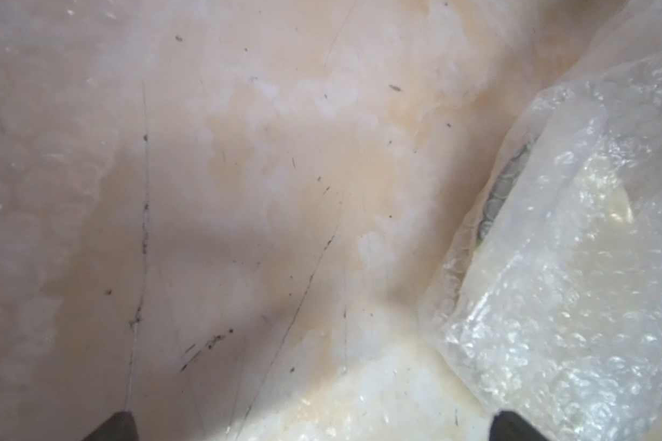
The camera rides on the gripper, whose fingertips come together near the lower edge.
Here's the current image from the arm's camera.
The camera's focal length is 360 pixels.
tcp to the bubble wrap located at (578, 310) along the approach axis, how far 7.0 cm.
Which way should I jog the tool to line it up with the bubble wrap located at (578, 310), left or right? Right.
